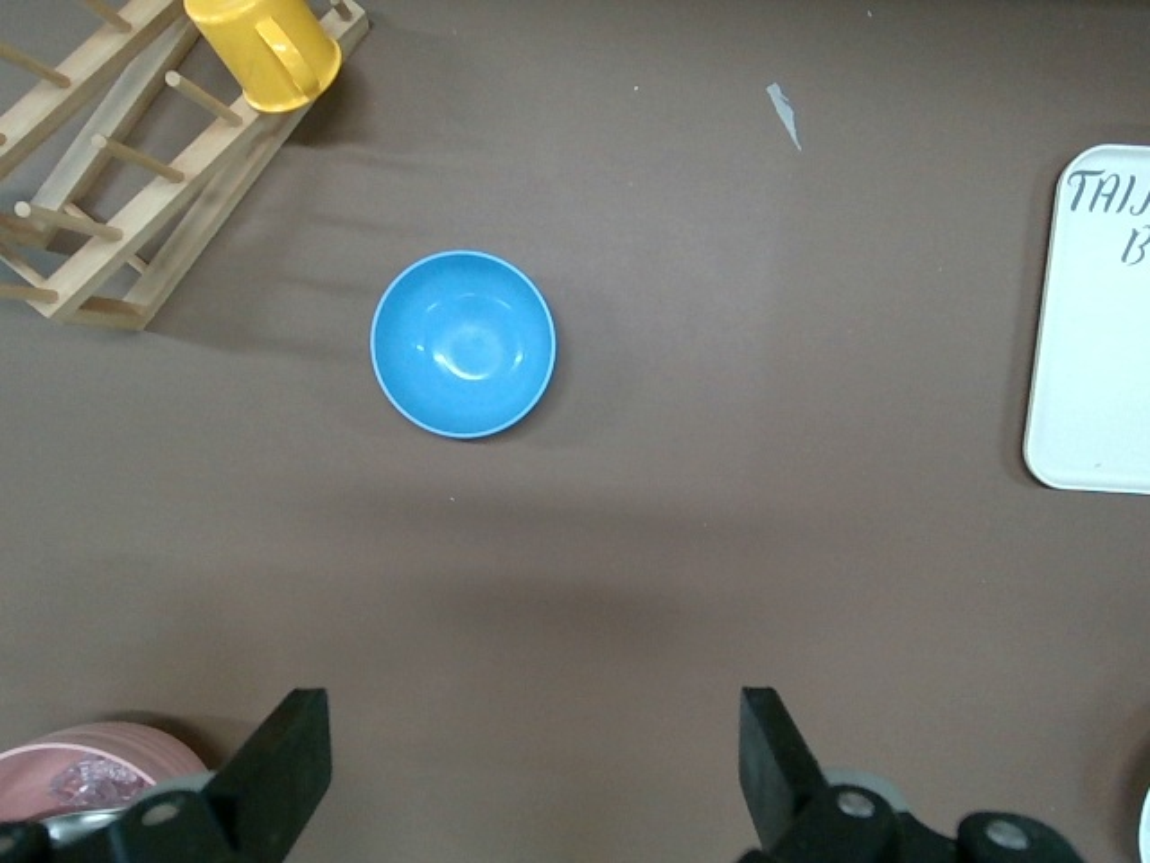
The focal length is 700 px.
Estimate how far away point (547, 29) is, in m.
0.53
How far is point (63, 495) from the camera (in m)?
0.57
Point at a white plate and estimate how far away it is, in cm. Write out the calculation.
Position in the image: (1088, 427)
Opposite edges: (1087, 151), (1087, 489)
Size in the image = 489 − 151 = 338 px
Physical size ≈ 26.4 cm
Distance from the camera = focal length × physical size / size in the image = 700 × 26.4 / 338 = 54.7 cm
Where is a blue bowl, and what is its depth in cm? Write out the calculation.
Position in the image: (460, 328)
Opposite edges: (397, 278), (529, 410)
Size in the image = √((529 − 397)² + (410 − 278)²) = 187 px
Physical size ≈ 13.6 cm
Distance from the camera = focal length × physical size / size in the image = 700 × 13.6 / 187 = 50.9 cm
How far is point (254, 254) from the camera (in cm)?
55.1
